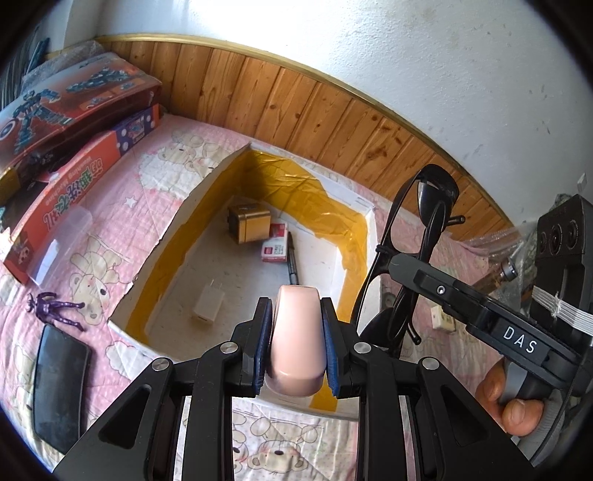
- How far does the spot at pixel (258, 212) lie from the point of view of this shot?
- approx. 324 millimetres
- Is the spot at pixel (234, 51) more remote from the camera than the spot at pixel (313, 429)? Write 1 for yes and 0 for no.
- 1
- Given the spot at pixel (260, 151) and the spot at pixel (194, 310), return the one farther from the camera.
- the spot at pixel (260, 151)
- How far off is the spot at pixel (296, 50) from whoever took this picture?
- approx. 380 millimetres
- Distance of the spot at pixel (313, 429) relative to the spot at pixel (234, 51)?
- approx. 731 millimetres
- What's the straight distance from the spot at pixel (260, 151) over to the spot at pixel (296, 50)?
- approx. 309 millimetres
